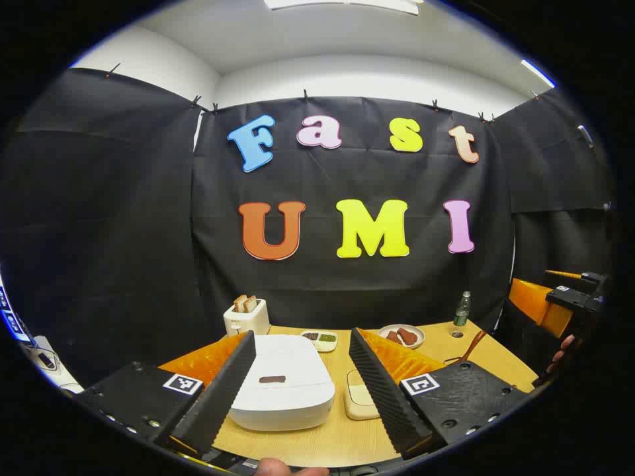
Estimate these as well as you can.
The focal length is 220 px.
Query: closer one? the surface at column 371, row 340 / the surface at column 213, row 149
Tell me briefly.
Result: The surface at column 371, row 340.
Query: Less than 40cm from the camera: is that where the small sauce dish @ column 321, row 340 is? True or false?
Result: false
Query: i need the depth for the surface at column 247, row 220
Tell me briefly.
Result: That's 93.3cm.
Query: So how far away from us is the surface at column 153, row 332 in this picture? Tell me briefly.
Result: Depth: 61.4cm.
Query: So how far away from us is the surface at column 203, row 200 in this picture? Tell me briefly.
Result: The surface at column 203, row 200 sits about 91.5cm away.
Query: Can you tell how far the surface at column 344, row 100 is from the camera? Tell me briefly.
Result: Maybe 90.2cm.
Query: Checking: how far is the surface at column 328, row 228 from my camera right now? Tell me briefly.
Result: Somewhere near 93.1cm.
